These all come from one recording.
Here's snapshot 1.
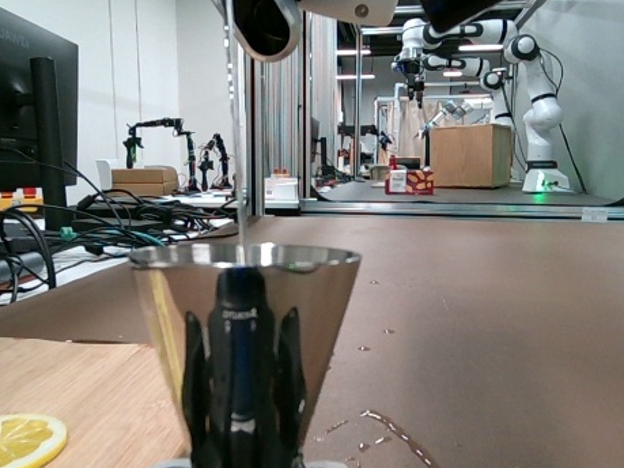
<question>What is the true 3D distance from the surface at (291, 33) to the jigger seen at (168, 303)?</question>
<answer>7.8 inches</answer>
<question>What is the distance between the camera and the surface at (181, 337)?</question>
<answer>4.0 inches</answer>
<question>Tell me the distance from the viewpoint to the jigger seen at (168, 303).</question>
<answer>4.0 inches</answer>
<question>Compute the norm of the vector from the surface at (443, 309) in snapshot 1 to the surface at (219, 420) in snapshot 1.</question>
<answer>17.9 inches</answer>
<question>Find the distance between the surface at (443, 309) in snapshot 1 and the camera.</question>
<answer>20.8 inches</answer>
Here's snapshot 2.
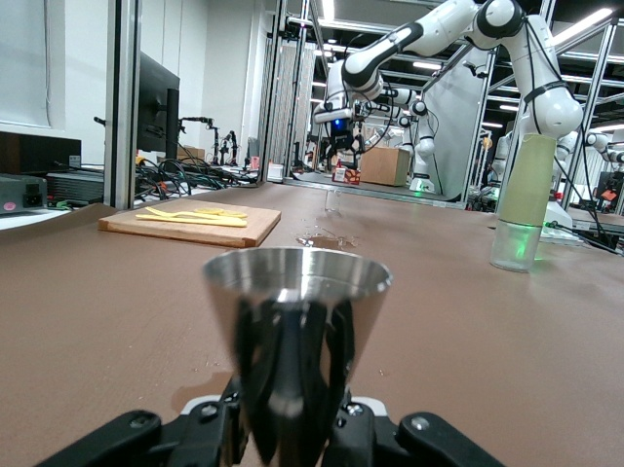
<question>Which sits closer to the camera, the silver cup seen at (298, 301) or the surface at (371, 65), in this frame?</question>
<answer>the silver cup seen at (298, 301)</answer>
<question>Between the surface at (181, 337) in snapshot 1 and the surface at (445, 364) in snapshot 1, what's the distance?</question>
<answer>12.6 inches</answer>
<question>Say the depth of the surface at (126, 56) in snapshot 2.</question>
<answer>24.9 inches</answer>
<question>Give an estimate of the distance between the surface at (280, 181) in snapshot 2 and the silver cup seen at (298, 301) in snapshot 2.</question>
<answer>94.5 inches</answer>
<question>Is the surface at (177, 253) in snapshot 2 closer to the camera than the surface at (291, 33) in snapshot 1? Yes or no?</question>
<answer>no</answer>
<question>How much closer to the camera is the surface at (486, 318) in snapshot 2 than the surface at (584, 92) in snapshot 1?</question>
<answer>78.1 inches</answer>
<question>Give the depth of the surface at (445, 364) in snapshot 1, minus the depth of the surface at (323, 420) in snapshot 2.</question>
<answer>11.5 inches</answer>
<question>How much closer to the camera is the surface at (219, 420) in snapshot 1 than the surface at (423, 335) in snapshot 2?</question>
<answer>9.5 inches</answer>
